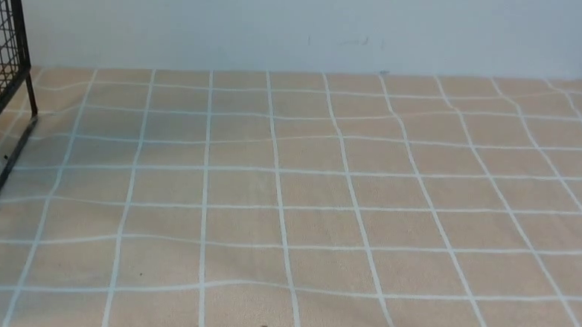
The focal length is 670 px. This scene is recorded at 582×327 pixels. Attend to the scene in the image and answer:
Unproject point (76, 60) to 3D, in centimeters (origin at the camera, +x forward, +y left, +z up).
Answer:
(57.7, 18.5, 8.9)

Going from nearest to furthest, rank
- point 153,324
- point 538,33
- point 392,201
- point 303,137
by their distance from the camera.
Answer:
point 153,324 < point 392,201 < point 303,137 < point 538,33

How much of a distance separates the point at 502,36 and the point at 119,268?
0.400m

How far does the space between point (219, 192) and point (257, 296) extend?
10.1 centimetres

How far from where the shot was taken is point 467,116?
1.842ft

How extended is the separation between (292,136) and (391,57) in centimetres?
14.6

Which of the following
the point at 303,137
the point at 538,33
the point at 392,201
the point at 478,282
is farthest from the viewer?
the point at 538,33

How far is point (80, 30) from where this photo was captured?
1.850 ft

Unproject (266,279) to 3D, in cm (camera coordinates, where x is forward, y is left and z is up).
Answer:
(37.8, 1.3, -6.6)

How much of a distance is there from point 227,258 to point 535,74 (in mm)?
376

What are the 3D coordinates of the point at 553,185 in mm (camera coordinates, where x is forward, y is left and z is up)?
(486, -180, -16)

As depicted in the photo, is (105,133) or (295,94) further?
(295,94)

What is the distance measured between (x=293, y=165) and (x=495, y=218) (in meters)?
0.138

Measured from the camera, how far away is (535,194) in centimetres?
47.5

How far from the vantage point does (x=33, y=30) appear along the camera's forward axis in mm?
559

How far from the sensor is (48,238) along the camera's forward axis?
39.4 cm

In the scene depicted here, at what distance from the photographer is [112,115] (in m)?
0.522

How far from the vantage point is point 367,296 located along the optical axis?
0.374 meters

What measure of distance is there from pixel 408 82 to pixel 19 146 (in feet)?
1.079

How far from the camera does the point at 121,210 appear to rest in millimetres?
422

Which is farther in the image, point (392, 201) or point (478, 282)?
point (392, 201)

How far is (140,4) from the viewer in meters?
0.558

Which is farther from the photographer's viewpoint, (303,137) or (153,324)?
(303,137)
